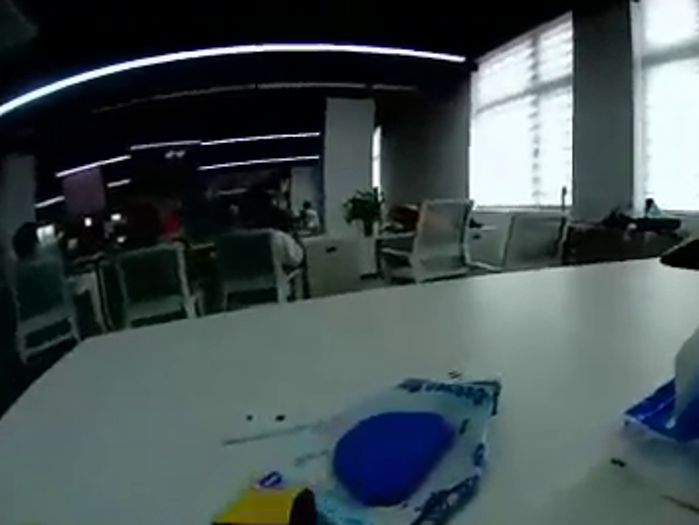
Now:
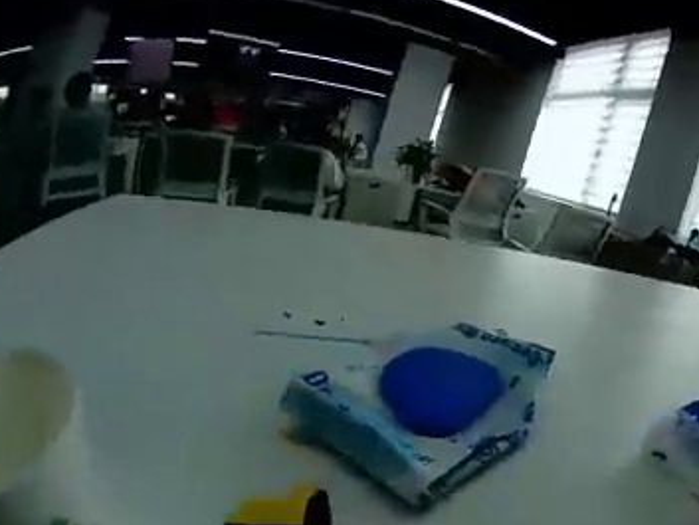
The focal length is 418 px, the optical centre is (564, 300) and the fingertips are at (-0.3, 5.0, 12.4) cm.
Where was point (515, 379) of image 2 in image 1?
[465, 423]
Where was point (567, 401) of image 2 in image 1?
[525, 427]
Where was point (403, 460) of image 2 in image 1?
out of view
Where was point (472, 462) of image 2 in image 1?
[423, 523]
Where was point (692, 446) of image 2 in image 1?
[648, 447]
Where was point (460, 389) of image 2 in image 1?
[409, 448]
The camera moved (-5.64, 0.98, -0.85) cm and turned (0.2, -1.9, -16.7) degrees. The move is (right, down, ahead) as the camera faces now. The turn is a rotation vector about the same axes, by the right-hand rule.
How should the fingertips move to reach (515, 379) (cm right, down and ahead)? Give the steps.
Match in image 1: (465, 423)
Lens distortion: too large to triangulate
Estimated depth ≈ 33.6 cm
Right of the camera ≈ -4.0 cm
Down from the camera ≈ 6.5 cm
Offset = (right, down, depth) - fingertips = (-4.0, 6.5, 33.6) - (-0.3, 5.0, 12.4) = (-3.7, 1.5, 21.2) cm
Would the fingertips close on that exact spot? no
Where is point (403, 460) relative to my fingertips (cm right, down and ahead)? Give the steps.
Match in image 1: out of view, so can't triangulate
Estimated depth ≈ 18.9 cm
Right of the camera ≈ -8.1 cm
Down from the camera ≈ 8.1 cm
Offset = (right, down, depth) - fingertips = (-8.1, 8.1, 18.9) - (-0.3, 5.0, 12.4) = (-7.8, 3.1, 6.5) cm
Would the fingertips close on that exact spot? no
